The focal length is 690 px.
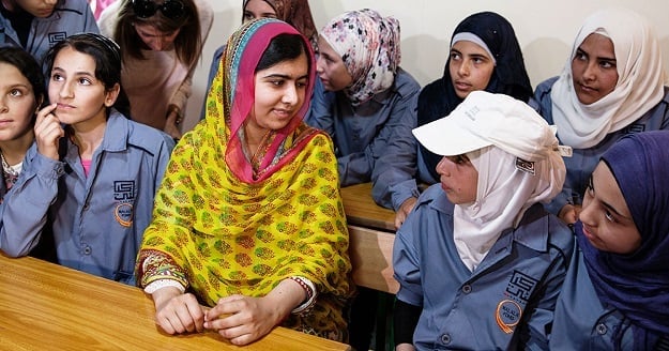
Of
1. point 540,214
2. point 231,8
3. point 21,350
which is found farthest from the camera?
point 231,8

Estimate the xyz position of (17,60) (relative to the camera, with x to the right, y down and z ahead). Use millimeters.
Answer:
(-981, -356, 2129)

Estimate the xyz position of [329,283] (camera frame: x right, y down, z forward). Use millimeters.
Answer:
(-15, 297, 1900)

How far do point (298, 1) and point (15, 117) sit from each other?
4.95ft

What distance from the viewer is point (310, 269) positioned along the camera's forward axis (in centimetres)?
179

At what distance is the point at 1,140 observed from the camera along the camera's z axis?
2107mm

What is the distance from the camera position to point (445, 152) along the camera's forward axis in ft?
5.48

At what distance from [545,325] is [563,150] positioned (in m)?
0.43

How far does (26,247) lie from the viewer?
6.24ft

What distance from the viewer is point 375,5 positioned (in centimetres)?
345

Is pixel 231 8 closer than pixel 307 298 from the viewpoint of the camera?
No

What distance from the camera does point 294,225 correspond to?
1.90 metres

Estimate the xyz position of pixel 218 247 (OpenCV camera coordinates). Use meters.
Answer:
(-0.32, 0.20, 1.92)

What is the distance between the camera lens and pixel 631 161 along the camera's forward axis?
142cm

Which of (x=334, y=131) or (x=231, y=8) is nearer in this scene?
(x=334, y=131)

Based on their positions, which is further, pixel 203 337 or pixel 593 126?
pixel 593 126

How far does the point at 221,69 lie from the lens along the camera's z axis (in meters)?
1.95

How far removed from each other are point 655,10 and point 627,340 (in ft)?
6.20

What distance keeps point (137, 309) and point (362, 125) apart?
155 cm

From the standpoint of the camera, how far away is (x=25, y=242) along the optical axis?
6.24ft

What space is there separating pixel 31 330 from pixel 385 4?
243cm

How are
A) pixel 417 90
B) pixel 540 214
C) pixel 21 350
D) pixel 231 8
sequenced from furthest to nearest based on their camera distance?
pixel 231 8
pixel 417 90
pixel 540 214
pixel 21 350

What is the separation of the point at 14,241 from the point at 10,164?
1.15 ft
